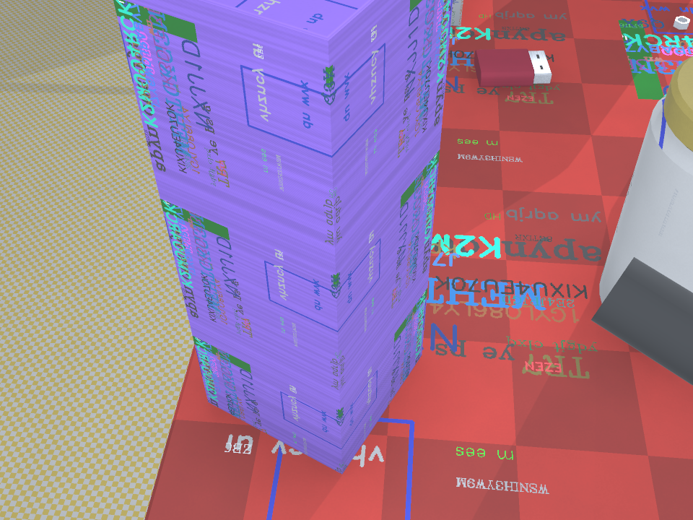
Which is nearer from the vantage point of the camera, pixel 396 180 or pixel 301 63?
pixel 301 63

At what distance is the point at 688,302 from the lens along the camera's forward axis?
0.732 feet

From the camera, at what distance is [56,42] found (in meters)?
2.03

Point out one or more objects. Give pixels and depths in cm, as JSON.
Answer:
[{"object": "plug", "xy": [511, 67], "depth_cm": 53.5}]

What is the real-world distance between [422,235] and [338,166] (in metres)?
0.10

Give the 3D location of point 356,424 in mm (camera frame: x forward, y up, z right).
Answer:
(336, -67, 4)

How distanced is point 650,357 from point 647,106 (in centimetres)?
33.7

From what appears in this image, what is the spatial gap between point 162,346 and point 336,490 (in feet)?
3.52

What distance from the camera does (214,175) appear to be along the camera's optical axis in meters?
0.26

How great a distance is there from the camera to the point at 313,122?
0.714 feet

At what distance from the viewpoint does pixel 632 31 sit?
586 millimetres

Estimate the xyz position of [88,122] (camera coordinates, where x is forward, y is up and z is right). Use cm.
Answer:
(180.2, 30.2, -56.6)

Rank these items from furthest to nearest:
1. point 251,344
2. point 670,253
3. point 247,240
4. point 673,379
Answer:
point 673,379
point 670,253
point 251,344
point 247,240

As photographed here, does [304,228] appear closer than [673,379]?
Yes

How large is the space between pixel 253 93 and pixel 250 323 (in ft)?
0.35

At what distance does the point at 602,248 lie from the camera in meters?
0.44

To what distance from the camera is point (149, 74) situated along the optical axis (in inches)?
9.52

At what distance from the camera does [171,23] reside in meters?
0.22
